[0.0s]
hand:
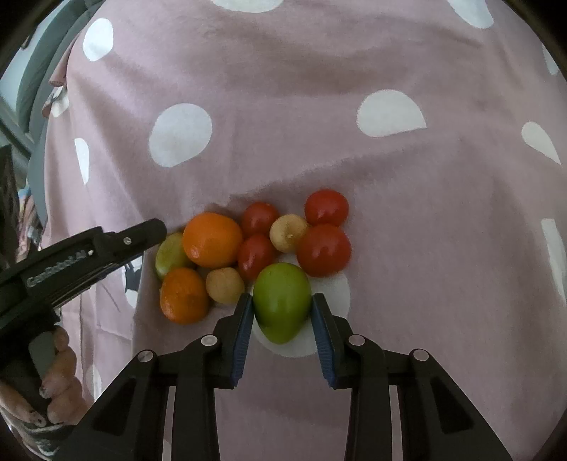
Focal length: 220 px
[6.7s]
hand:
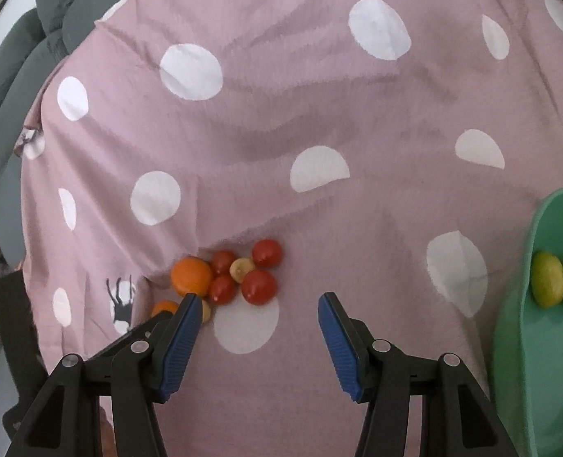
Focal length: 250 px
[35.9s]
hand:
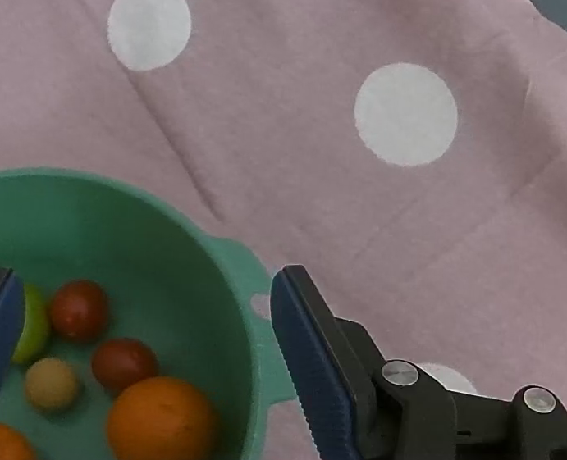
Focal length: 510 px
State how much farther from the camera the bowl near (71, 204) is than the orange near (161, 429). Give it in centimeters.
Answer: I'd say 3.6 centimeters.
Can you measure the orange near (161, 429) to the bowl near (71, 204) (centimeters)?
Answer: Around 10.9 centimeters.
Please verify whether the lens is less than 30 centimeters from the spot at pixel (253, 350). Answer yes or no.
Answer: Yes.
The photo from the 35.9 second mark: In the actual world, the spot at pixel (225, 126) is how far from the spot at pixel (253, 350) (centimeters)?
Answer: Roughly 19.8 centimeters in a straight line.
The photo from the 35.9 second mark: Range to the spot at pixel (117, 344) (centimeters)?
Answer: Roughly 21.6 centimeters from the viewpoint.
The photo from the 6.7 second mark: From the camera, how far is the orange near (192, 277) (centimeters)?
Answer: Around 22.8 centimeters.
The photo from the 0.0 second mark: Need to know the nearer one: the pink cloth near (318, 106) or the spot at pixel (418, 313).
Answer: Should be the spot at pixel (418, 313).
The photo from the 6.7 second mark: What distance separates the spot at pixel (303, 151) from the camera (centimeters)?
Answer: Looks like 27.7 centimeters.
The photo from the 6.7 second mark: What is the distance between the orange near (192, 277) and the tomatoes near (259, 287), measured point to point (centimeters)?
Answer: Just about 7.0 centimeters.
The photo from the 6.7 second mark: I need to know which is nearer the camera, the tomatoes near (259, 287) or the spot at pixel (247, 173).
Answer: The tomatoes near (259, 287) is nearer.
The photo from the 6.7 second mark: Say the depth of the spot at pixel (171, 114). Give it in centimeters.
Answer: Around 23.9 centimeters.
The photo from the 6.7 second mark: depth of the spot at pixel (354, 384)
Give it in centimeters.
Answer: Depth: 6.6 centimeters.
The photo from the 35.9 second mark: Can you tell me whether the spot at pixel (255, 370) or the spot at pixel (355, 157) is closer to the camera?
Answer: The spot at pixel (255, 370) is nearer the lens.
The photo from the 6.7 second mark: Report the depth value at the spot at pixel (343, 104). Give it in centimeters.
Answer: Depth: 23.6 centimeters.
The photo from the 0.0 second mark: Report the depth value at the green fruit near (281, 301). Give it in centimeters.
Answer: Roughly 10.3 centimeters.
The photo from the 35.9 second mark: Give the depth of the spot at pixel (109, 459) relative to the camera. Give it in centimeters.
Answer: I'd say 20.4 centimeters.
